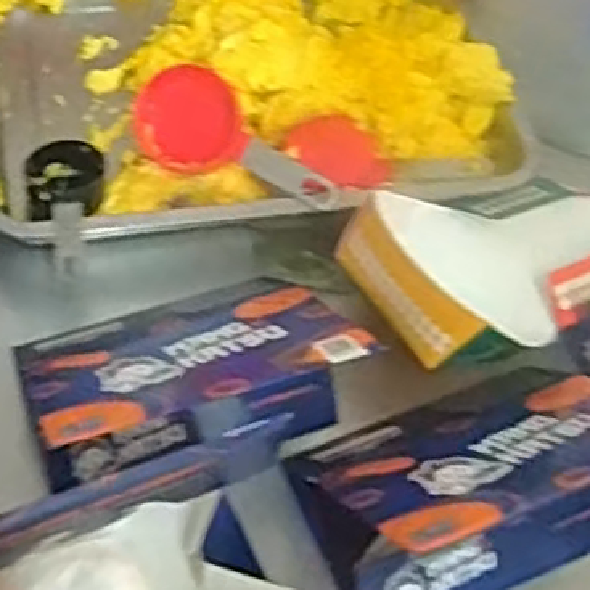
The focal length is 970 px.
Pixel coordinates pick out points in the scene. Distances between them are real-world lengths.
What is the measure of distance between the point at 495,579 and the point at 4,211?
1.205 ft

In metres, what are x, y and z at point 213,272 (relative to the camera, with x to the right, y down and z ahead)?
(-0.058, -0.017, 0.685)

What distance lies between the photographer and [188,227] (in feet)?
2.122

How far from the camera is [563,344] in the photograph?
64.2 cm

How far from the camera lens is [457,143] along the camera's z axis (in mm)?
704

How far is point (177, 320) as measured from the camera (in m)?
0.589

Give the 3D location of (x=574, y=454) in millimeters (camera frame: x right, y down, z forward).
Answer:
(134, 74, 511)

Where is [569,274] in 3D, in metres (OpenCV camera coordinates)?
(0.177, -0.017, 0.664)

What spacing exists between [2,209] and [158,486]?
263mm

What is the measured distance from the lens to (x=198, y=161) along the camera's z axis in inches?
25.98

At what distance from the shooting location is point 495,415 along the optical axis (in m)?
0.566

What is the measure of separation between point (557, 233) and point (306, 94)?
20.3cm

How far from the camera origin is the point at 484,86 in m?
0.696

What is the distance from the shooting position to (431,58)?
2.320 feet

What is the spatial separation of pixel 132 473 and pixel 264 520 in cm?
16.3

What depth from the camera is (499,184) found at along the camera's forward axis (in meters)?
0.679
